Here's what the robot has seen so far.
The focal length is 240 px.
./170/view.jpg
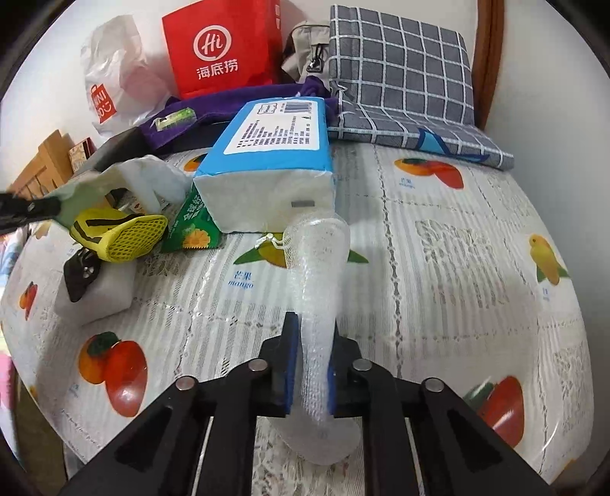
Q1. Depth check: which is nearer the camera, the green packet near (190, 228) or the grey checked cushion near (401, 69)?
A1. The green packet.

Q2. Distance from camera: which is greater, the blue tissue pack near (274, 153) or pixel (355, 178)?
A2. Pixel (355, 178).

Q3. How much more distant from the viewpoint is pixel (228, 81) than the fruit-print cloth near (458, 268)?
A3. Approx. 21.1 centimetres.

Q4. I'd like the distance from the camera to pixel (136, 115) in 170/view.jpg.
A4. Approx. 34.2 centimetres.

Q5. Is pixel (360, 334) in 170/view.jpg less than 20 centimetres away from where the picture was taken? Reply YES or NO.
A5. YES.

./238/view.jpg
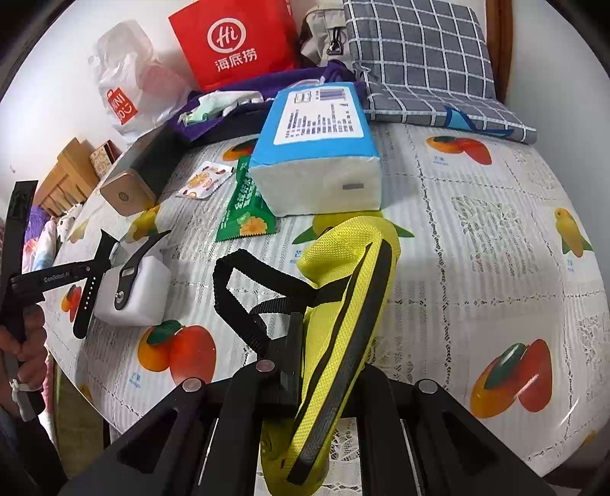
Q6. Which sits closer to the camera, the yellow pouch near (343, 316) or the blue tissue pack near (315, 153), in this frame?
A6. The yellow pouch.

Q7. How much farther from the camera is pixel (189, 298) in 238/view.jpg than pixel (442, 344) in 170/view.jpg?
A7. 5.1 centimetres.

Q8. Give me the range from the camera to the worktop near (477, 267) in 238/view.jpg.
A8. Approx. 13.8 centimetres.

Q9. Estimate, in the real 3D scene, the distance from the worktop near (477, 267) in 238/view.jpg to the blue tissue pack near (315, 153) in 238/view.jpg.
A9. Approx. 13.7 centimetres.

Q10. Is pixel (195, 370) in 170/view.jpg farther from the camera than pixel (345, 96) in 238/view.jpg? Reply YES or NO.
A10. NO.

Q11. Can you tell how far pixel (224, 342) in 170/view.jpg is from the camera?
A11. Approx. 12.3 centimetres.

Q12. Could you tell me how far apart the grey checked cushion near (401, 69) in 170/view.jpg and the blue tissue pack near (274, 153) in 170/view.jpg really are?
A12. Approx. 33.2 centimetres.

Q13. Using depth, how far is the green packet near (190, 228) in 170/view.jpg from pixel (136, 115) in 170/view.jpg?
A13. Approx. 45.8 centimetres.

